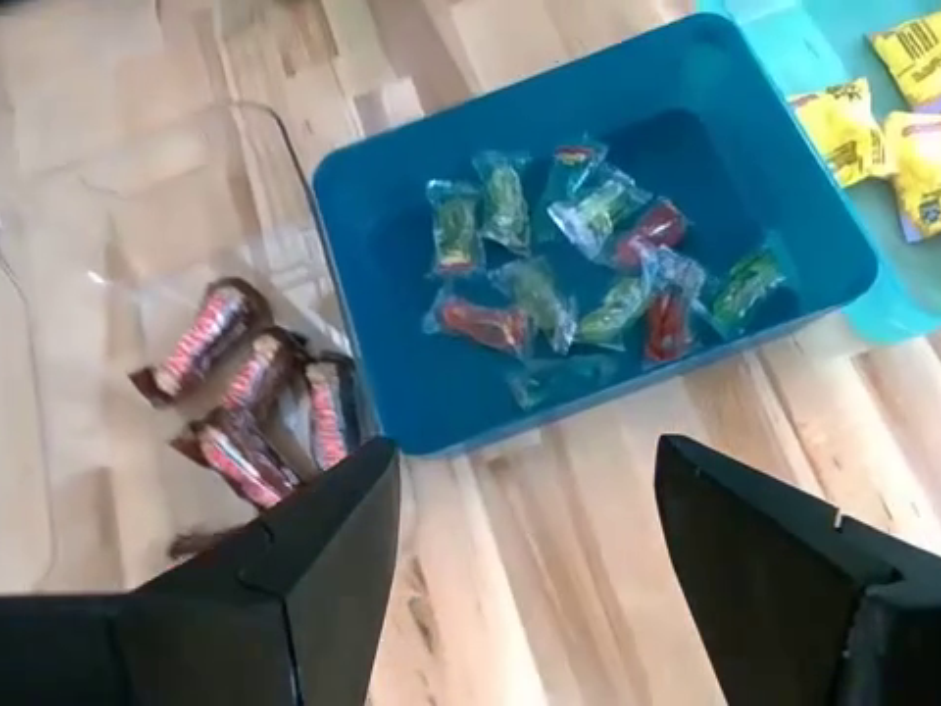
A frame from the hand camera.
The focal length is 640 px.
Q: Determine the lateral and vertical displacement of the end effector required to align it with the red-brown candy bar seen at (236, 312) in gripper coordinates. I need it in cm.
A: 16.1 centimeters to the left and 5.9 centimeters down
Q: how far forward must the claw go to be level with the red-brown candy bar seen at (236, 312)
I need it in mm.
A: ~282 millimeters
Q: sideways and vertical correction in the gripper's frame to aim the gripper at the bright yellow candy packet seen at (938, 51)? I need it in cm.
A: 26.5 centimeters to the right and 9.2 centimeters up
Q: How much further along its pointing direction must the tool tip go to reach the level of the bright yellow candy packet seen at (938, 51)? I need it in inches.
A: ~12.7 inches
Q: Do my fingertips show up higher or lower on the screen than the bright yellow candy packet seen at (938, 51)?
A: lower
